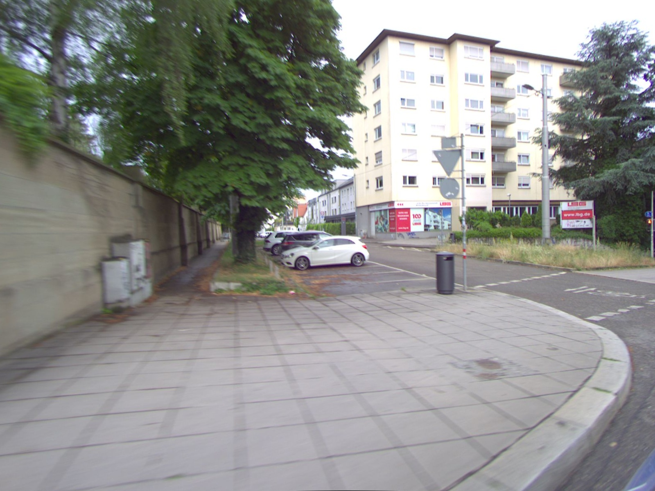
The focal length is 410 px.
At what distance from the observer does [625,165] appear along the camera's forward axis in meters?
29.1

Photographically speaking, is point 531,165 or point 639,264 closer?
point 639,264

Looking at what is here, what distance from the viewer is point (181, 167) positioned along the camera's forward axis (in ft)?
45.7

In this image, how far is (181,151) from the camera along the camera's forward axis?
47.5 feet

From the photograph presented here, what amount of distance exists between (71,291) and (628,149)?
39.5 m

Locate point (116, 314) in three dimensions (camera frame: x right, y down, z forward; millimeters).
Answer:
(-4030, 1263, 8030)

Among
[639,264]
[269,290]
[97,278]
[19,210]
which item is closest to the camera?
[19,210]

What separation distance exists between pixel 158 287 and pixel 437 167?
3774cm

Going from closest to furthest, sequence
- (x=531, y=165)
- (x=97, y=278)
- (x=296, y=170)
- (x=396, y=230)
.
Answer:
(x=97, y=278) → (x=296, y=170) → (x=396, y=230) → (x=531, y=165)

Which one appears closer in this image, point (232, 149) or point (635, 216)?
point (232, 149)

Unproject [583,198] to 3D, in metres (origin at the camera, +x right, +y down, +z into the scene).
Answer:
(22.64, -4.01, 34.79)

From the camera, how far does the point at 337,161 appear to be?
50.1 ft

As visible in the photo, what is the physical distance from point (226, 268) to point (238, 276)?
2945 millimetres

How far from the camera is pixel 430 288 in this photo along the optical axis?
1127cm

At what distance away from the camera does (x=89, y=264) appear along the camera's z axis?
25.0 ft

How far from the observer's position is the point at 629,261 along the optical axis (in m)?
18.9

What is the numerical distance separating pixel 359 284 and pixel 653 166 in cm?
3279

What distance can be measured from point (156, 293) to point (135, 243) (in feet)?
7.74

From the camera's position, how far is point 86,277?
7.43m

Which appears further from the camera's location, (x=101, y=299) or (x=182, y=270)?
(x=182, y=270)

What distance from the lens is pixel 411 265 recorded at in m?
18.7

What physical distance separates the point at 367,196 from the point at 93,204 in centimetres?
4293

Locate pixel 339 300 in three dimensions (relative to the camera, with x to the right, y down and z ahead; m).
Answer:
(0.30, 1.31, 10.16)
